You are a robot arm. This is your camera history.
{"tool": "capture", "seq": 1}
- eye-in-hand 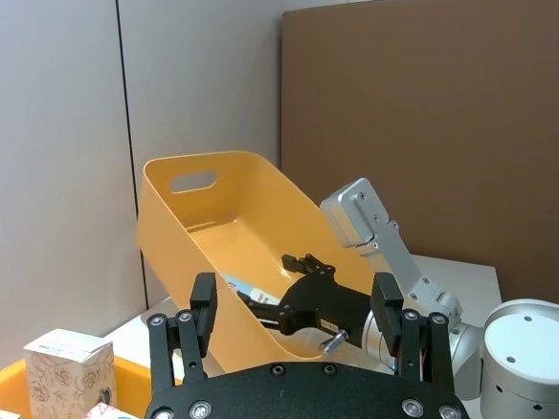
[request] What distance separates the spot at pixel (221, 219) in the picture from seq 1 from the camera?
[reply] approx. 58.1 cm
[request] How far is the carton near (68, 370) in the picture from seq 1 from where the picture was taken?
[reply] approx. 30.5 cm
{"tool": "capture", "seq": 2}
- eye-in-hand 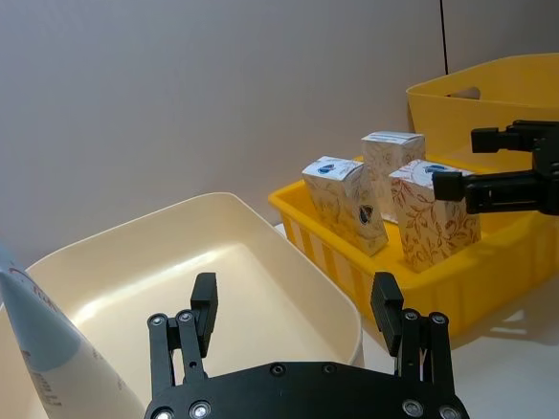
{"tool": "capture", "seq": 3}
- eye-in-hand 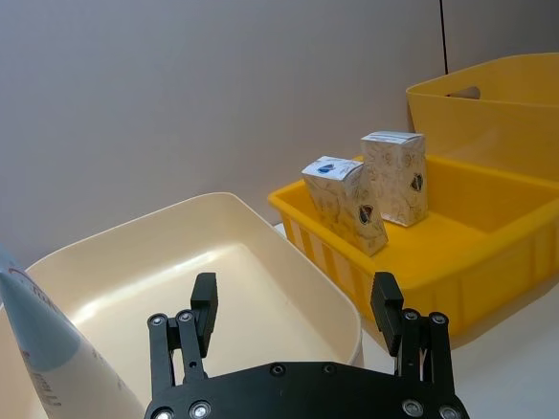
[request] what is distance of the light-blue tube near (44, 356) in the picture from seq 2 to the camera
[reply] approx. 18.2 cm
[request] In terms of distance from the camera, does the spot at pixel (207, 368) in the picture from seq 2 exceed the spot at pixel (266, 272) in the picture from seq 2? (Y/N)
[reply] N
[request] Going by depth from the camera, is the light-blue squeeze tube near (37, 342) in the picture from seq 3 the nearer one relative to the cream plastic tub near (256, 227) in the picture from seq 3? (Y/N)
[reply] Y
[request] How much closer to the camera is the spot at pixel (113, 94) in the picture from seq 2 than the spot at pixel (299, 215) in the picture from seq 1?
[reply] 10.9 cm
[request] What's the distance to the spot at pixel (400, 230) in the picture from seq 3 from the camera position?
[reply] approx. 42.3 cm
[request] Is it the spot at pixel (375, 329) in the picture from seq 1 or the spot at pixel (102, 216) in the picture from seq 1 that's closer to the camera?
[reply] the spot at pixel (375, 329) in the picture from seq 1
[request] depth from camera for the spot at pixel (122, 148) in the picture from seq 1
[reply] approx. 50.5 cm
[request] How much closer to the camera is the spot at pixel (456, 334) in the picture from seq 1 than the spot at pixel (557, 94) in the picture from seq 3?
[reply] 23.9 cm
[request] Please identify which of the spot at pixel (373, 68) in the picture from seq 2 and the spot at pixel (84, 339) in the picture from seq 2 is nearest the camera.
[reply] the spot at pixel (84, 339) in the picture from seq 2
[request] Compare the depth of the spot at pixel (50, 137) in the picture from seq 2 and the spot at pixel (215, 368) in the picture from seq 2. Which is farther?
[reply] the spot at pixel (50, 137) in the picture from seq 2
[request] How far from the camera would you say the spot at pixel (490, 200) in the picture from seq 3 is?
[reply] approx. 35.6 cm
